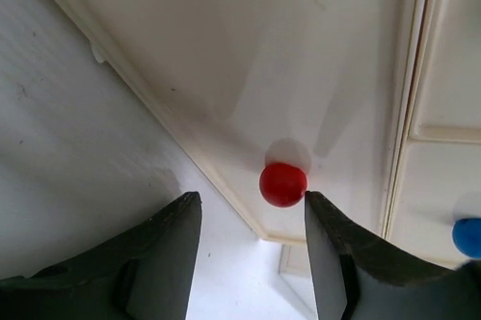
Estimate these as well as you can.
Choose right or left: where is the red knob at 283,182 relative to the blue knob at 478,237 in the photo?
(A) right
(B) left
Answer:
B
To drag the blue knob at 478,237 across to the red knob at 283,182, does it go up or down in the image?
(A) down
(B) up
Answer:
B
